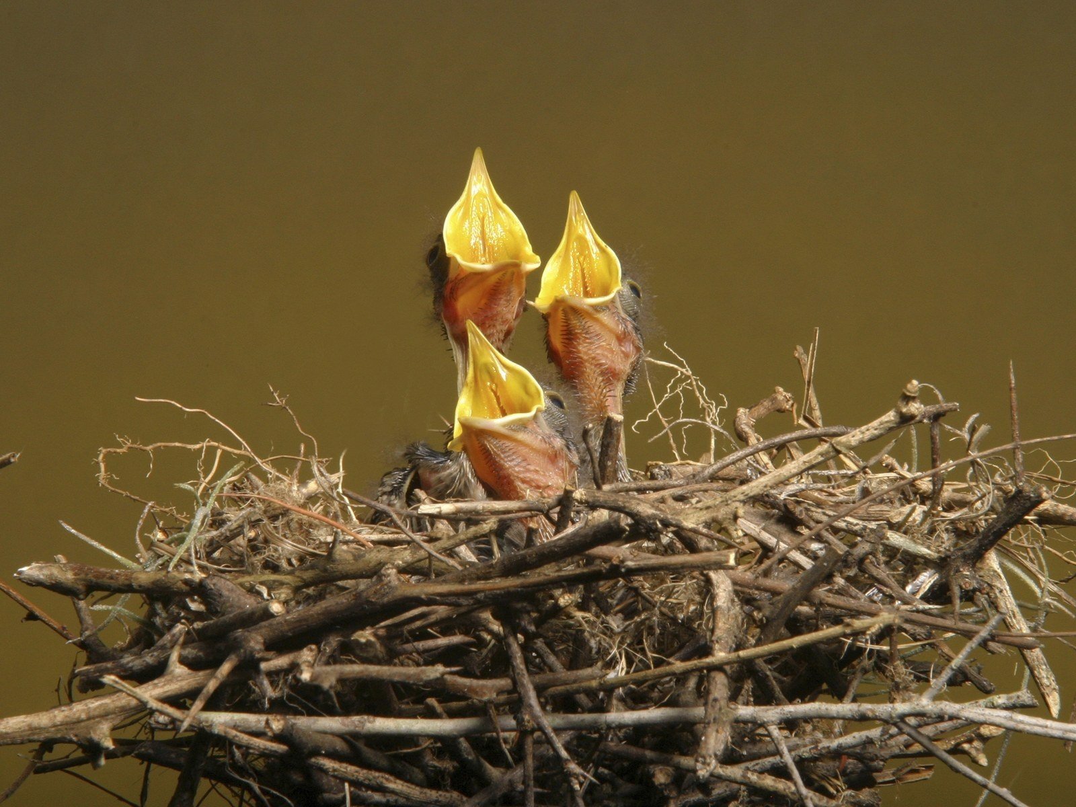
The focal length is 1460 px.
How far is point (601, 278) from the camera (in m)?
0.281
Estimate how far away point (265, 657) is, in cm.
20.3
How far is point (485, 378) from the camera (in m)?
0.255
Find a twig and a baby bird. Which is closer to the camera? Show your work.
Twig: at (961, 658), depth ≈ 20.0 cm
Baby bird: at (592, 322), depth ≈ 27.6 cm
Depths: 20.0 < 27.6
Closer to the camera: twig
